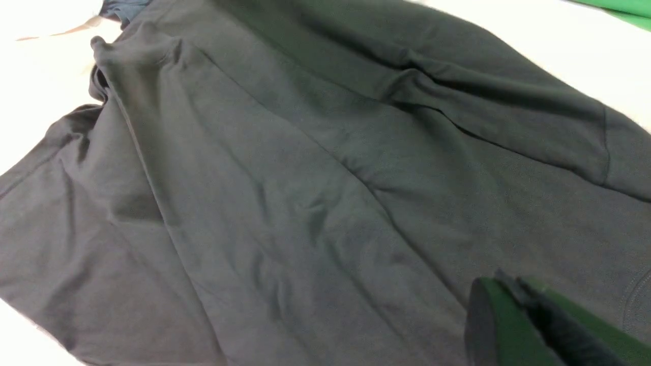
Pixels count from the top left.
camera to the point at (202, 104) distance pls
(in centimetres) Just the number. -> 47.8
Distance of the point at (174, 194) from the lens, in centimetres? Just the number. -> 42.4
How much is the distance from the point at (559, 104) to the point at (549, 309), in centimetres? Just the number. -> 38.8
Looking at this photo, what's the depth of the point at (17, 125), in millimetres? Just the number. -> 500
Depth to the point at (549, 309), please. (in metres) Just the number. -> 0.093
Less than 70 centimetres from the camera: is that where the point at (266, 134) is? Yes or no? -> yes
